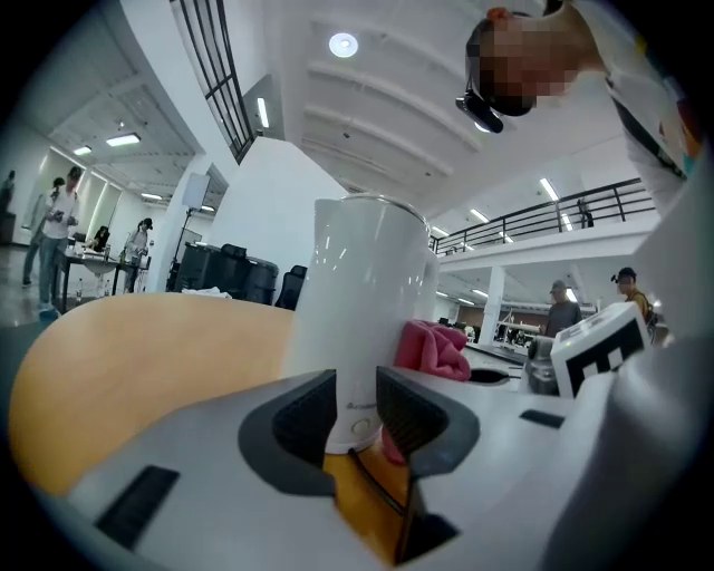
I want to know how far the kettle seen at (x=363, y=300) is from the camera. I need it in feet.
0.5 ft
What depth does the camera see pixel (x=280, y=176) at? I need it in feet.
9.2 ft
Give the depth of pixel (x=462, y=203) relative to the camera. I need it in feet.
17.3 ft
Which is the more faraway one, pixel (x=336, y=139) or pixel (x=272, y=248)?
Pixel (x=336, y=139)
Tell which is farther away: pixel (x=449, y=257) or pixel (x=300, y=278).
Pixel (x=449, y=257)
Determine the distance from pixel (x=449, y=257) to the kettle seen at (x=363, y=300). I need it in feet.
18.4 ft
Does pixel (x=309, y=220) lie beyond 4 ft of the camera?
Yes
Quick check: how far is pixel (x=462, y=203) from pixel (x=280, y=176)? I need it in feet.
19.7 ft
